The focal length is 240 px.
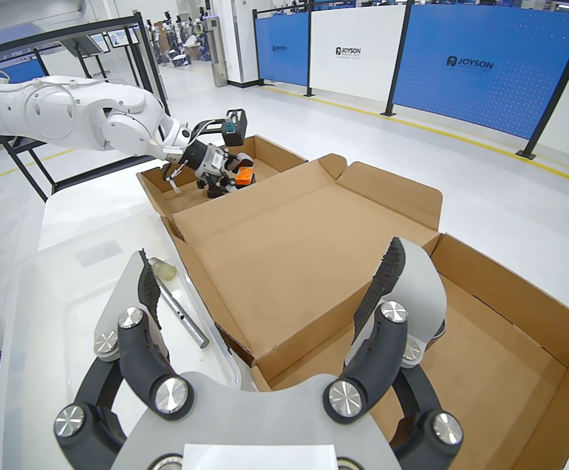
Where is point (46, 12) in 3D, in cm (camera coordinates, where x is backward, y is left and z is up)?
(-331.3, 394.0, 373.1)

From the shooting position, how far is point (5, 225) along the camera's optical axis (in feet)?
5.59

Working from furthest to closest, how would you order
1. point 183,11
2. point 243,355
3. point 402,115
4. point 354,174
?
1. point 183,11
2. point 402,115
3. point 354,174
4. point 243,355

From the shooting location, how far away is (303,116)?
10.006 feet

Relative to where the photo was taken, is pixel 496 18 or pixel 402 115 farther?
pixel 402 115

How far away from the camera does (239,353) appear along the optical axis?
0.733ft

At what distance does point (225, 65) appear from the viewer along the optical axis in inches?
176.32

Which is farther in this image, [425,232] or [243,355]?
[425,232]

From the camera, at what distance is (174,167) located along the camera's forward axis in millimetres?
504

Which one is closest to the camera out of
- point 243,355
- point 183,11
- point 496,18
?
point 243,355

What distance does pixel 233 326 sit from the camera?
0.800 feet

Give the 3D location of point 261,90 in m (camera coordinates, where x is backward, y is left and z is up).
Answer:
(-4.147, 0.449, 2.509)

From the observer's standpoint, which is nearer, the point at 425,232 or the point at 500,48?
the point at 425,232

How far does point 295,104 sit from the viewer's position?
343.2 cm

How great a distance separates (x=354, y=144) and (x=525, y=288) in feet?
7.59

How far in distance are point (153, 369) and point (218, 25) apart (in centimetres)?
561.0

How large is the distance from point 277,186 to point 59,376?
41.6 centimetres

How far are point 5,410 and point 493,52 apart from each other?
3.33 m

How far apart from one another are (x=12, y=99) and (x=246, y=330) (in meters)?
0.48

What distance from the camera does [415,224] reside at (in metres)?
0.36

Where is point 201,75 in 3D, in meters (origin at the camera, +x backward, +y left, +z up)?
(-4.859, 1.778, 3.332)

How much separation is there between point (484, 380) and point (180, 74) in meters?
6.06

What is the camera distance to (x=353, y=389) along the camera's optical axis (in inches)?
2.37
